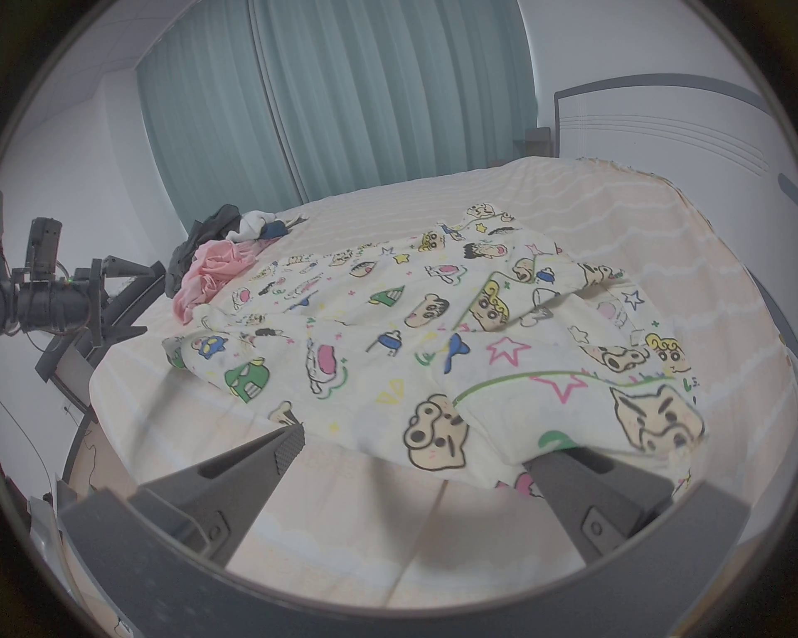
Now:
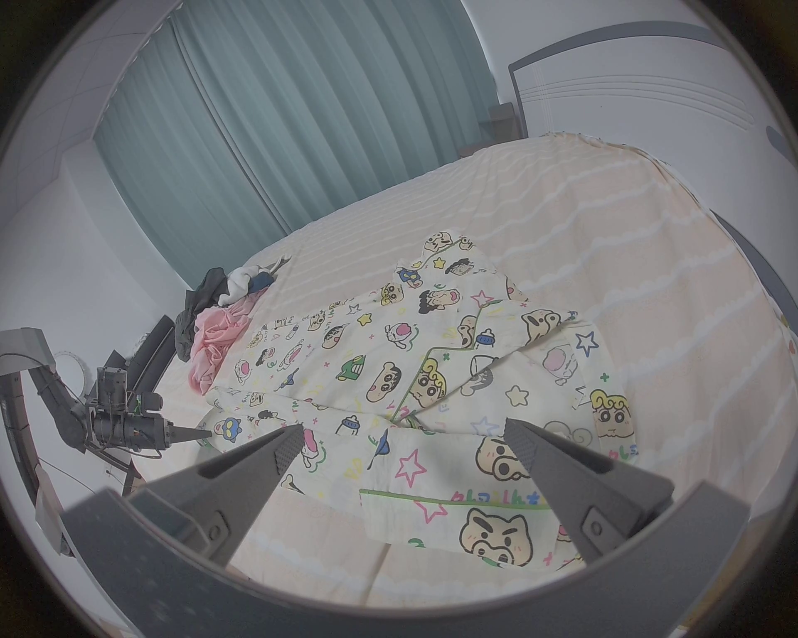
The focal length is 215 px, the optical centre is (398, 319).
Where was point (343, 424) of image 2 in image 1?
[379, 341]
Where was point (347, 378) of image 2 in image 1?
[380, 302]
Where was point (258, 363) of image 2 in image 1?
[262, 292]
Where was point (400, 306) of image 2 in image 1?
[440, 253]
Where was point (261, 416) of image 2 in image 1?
[259, 333]
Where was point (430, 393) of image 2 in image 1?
[491, 316]
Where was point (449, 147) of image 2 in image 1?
[481, 156]
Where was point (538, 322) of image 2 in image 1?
[593, 269]
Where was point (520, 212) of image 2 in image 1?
[558, 205]
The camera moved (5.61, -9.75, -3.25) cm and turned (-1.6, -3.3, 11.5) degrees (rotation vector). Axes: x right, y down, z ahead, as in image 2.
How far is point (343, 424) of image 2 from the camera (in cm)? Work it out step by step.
Same point in image 1: (379, 341)
Lens distortion: too large to triangulate
Depth ≈ 21.6 cm
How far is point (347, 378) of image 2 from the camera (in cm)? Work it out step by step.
Same point in image 1: (380, 302)
Lens distortion: small
With the camera's turn undone = (380, 302) rotated by (1.6, 3.3, -11.5) degrees = (389, 299)
Disparity in y = 299 - 378 = -79 px
Pixels from centre = 299 - 319 = -20 px
Depth = (focal length · move down - pixels from centre · move ahead) / disparity = (215 · (-9.75) - (-20) · (-3.25)) / (-79) = (-2096.25 - 65) / (-79) = -2161.25 / (-79) = 27.4 cm
